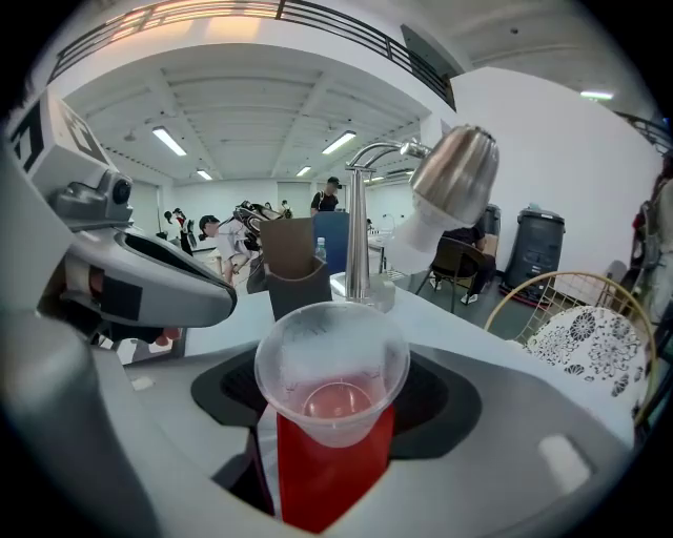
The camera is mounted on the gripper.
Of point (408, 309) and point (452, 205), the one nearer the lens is point (452, 205).
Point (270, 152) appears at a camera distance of 11.7 ft.
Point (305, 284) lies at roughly 0.6 ft from the camera.
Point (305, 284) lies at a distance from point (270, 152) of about 15.8 ft.
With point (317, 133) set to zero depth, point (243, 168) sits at 5.3 ft.
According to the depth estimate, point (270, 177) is 17.4 ft from the camera.
